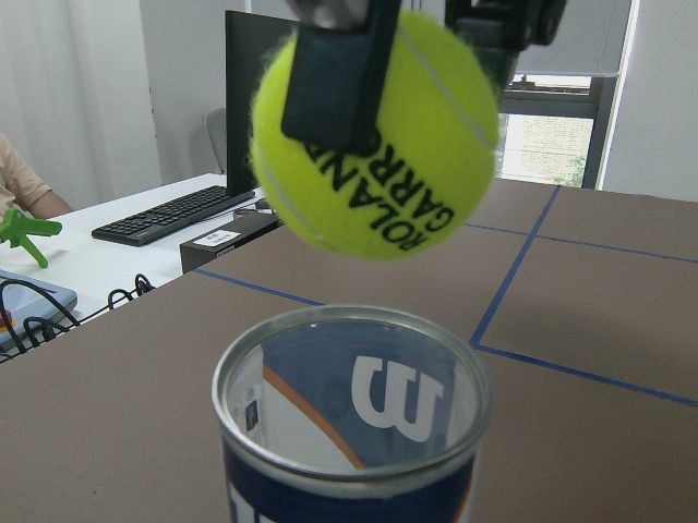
Say the depth of the surface at column 638, row 328.
584 millimetres.
How far is the tennis ball at column 421, row 141 from the surface at column 80, row 349?
534 millimetres.
distance camera the surface at column 616, row 301
648 millimetres.
Order the surface at column 80, row 349 and the tennis ball at column 421, row 141 by distance to the camera: which is closest?
The tennis ball at column 421, row 141.
Tell me the distance from the camera to the surface at column 35, row 17.
2102 millimetres.
Estimate the camera's range to the surface at column 256, row 287.
672 millimetres.
How far away from the viewer does the surface at column 604, row 292 sit?
670 millimetres.
